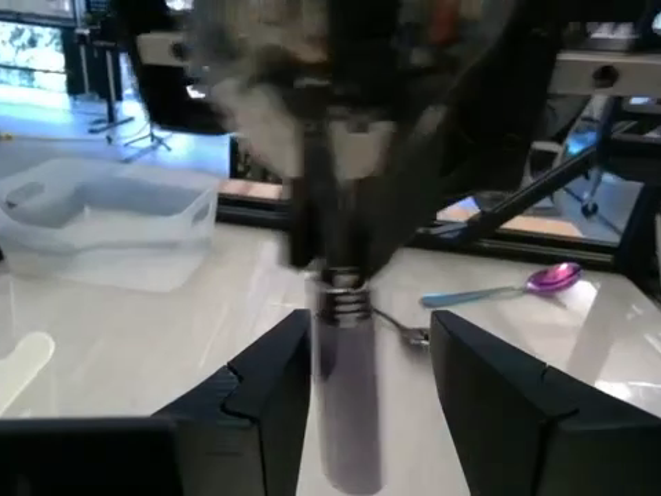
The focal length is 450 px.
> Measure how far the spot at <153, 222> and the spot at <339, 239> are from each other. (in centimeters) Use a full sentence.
The spot at <153, 222> and the spot at <339, 239> sit about 39.1 centimeters from each other.
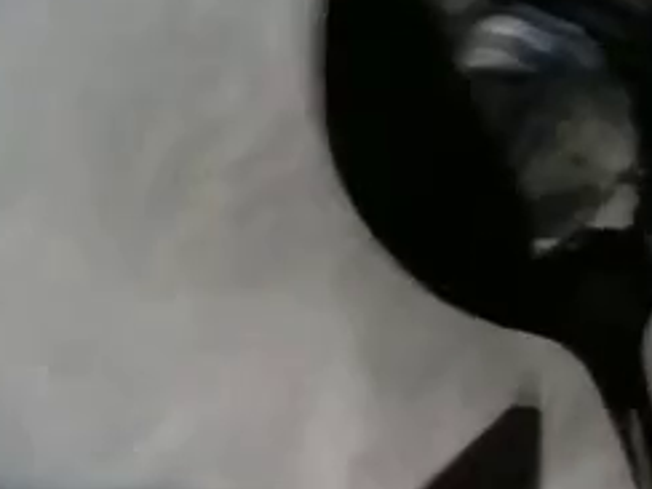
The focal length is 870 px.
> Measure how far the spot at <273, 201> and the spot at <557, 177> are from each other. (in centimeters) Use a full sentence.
The spot at <273, 201> and the spot at <557, 177> sit about 2.8 centimeters from each other.
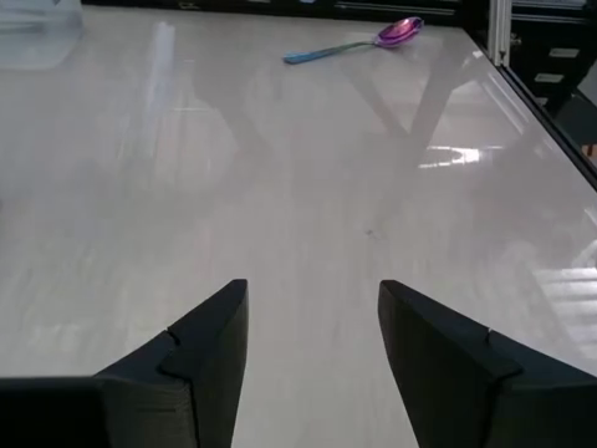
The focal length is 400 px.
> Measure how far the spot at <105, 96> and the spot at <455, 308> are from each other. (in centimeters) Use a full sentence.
The spot at <105, 96> and the spot at <455, 308> sit about 37.9 centimeters from each other.
